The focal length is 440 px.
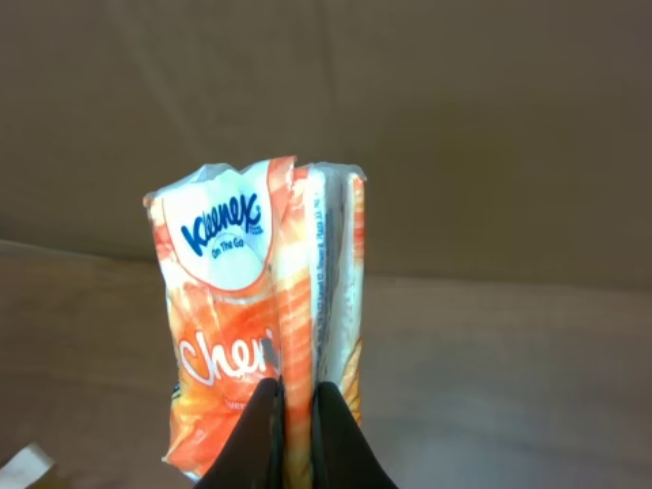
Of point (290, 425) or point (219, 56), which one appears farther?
point (219, 56)

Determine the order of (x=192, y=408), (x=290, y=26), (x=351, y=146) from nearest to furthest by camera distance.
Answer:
(x=192, y=408)
(x=290, y=26)
(x=351, y=146)

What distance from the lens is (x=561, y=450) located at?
393 millimetres

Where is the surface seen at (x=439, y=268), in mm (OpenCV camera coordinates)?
(123, 26, 488)

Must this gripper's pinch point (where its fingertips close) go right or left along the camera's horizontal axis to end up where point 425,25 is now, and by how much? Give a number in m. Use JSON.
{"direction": "right", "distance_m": 0.065}

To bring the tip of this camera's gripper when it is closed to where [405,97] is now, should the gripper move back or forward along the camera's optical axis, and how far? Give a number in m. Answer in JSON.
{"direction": "forward", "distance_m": 0.216}

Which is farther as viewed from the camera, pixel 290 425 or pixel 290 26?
pixel 290 26

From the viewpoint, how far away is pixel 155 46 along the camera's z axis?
1.009 ft

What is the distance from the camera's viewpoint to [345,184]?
0.10m

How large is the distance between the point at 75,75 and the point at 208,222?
1.074 ft

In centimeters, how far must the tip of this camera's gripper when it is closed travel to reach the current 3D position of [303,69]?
26.2

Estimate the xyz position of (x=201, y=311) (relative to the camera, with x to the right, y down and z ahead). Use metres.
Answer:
(-0.030, 0.016, 0.105)

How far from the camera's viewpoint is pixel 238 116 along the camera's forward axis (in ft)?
1.16

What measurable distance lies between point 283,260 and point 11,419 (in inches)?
22.46

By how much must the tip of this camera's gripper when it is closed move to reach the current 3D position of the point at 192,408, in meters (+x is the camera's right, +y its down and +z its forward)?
(-0.030, 0.008, 0.018)

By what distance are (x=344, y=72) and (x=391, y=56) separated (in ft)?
0.11

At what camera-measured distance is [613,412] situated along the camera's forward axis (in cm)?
40.4

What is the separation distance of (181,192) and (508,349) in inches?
16.78

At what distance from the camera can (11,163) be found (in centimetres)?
47.0

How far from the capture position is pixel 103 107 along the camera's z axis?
370mm

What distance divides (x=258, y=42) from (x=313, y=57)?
0.04 metres

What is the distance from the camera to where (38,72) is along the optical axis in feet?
1.14

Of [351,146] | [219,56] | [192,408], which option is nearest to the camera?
[192,408]

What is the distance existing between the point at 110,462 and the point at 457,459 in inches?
13.57

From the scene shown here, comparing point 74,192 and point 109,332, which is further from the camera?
point 109,332

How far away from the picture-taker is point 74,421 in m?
0.47

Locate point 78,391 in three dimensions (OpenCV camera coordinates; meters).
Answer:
(-0.287, 0.171, 0.495)
